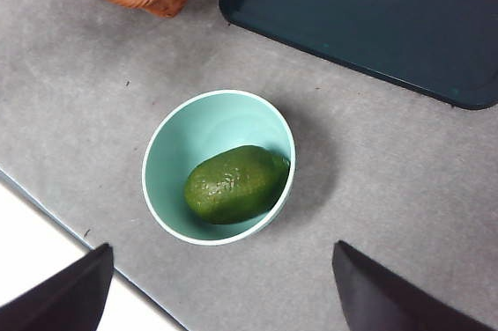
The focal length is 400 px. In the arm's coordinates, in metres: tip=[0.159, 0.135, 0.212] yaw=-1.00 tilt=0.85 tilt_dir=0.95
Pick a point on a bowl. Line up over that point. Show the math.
Bowl: pixel (189, 139)
Spot straight below the gripper: (324, 299)
Error right in the picture ≈ -0.096 m
Error up in the picture ≈ 0.127 m
Picture right, in the arm's axes = (cos(yaw), sin(yaw)) = (cos(-1.00), sin(-1.00)) = (0.540, -0.841)
Picture up, in the arm's axes = (-sin(yaw), cos(yaw)) = (0.841, 0.540)
Move = error right · picture right + error up · picture up = -0.096 · (0.540, -0.841) + 0.127 · (0.841, 0.540) = (0.055, 0.149) m
Goal = tip + move = (0.159, 0.135) + (0.055, 0.149) = (0.214, 0.284) m
Length of the move = √(0.055² + 0.149²) = 0.159 m
Lined up before moving (within 0.02 m)? 0.159 ≥ 0.02, so no
